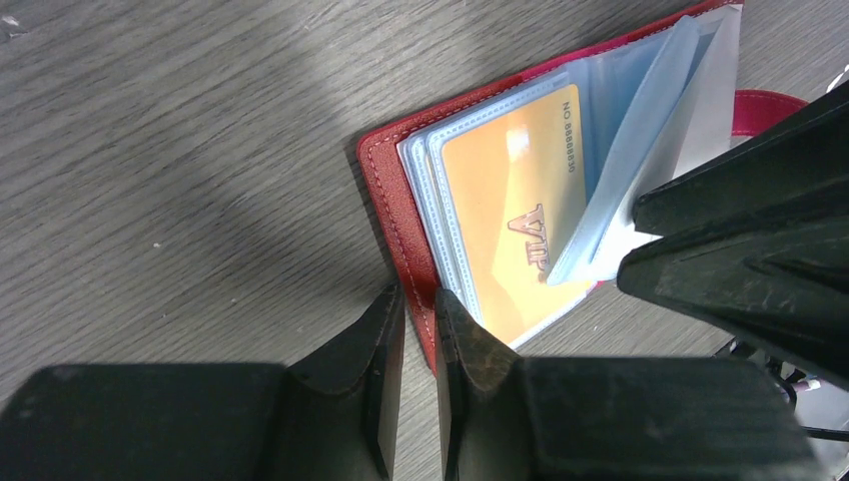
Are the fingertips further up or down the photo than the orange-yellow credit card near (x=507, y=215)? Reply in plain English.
In the photo, the fingertips appear further down.
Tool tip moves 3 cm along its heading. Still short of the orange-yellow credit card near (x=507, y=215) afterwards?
No.
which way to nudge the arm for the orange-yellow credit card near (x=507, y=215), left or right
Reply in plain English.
Relative to the gripper, the orange-yellow credit card near (x=507, y=215) is on the right.
